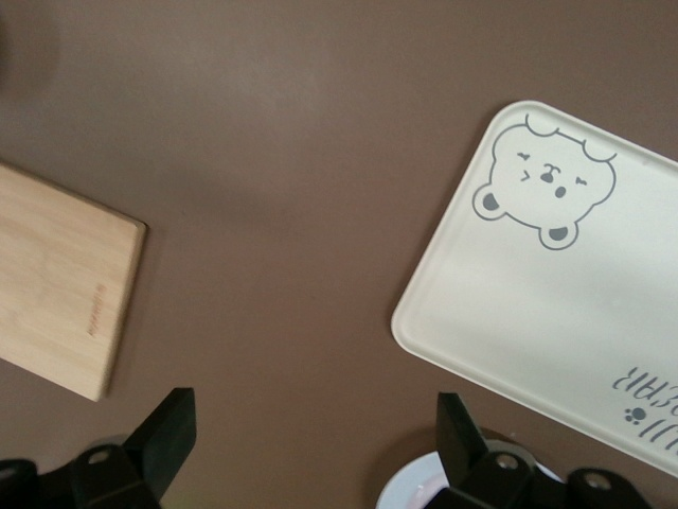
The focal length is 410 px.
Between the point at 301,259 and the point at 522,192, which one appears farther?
the point at 301,259

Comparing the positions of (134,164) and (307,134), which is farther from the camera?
(134,164)

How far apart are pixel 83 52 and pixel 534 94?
1.471 feet

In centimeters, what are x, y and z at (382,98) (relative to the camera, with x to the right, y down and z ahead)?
(3.8, -15.2, 38.7)

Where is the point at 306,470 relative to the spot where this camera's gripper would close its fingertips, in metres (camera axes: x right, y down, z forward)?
(-0.033, 0.194, 0.331)

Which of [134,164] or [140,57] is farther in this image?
[134,164]

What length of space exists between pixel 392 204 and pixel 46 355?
1.509 ft

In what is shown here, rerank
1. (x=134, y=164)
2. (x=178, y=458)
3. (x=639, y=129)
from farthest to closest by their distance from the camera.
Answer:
(x=134, y=164) > (x=639, y=129) > (x=178, y=458)

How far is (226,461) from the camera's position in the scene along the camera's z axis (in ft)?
1.675

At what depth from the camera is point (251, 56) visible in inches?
15.58

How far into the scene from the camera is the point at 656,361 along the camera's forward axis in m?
0.400

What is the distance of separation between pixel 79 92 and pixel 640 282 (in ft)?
1.956

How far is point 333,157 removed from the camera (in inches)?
16.00

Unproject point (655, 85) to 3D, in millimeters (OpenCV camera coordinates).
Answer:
(269, -149, 350)

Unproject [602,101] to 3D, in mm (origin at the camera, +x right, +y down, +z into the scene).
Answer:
(229, -139, 359)

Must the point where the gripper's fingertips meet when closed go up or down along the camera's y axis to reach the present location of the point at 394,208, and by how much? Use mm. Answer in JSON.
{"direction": "up", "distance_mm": 112}

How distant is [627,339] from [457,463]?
1.213ft

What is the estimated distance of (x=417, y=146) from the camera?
1.286ft

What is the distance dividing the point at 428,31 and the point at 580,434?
0.432 m

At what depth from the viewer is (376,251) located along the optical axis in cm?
42.2

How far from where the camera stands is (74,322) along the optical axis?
484 millimetres

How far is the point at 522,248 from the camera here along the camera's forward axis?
39.6cm

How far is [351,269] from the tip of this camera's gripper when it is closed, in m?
0.271

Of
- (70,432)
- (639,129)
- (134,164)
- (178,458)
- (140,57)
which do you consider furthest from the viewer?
(70,432)

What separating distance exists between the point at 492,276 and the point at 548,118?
154 millimetres

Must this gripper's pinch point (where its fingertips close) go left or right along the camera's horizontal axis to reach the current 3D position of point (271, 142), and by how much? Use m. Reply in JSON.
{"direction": "left", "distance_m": 0.061}

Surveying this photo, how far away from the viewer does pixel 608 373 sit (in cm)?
41.0
